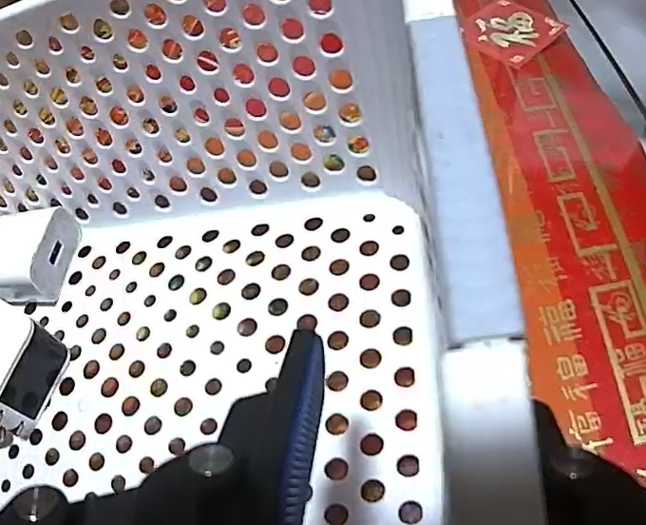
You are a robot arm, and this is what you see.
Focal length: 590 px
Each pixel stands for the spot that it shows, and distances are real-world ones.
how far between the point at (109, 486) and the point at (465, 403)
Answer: 0.171 meters.
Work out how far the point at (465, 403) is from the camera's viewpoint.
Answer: 0.070 meters.
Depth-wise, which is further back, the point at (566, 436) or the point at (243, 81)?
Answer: The point at (243, 81).
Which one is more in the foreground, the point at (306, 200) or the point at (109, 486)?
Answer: The point at (109, 486).
